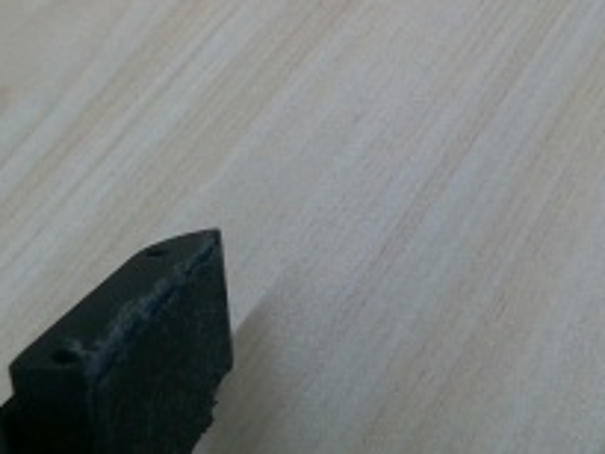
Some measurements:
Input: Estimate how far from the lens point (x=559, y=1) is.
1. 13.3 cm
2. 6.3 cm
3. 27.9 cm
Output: 1. 13.3 cm
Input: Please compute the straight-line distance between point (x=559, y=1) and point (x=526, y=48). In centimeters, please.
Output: 1.6 cm
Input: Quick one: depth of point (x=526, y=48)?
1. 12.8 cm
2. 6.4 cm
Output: 1. 12.8 cm
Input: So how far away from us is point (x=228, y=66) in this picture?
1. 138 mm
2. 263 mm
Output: 1. 138 mm
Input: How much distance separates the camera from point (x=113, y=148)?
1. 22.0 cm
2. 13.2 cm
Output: 2. 13.2 cm
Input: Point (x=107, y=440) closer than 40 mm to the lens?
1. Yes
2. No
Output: 2. No
